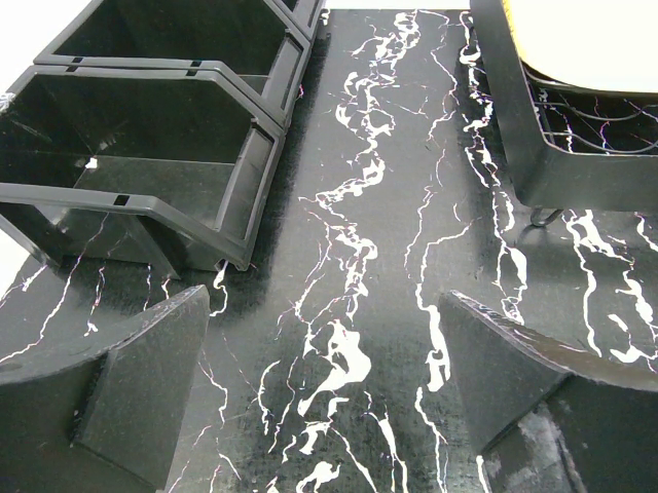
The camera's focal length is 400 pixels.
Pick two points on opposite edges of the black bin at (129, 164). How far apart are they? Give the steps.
Real span ≈ 13.0 cm
Edges: (138, 261), (143, 70)
Span in the image = √((143 − 138)² + (261 − 70)²) = 191 px
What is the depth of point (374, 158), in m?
0.324
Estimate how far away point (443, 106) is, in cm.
35.7
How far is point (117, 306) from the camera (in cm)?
26.1
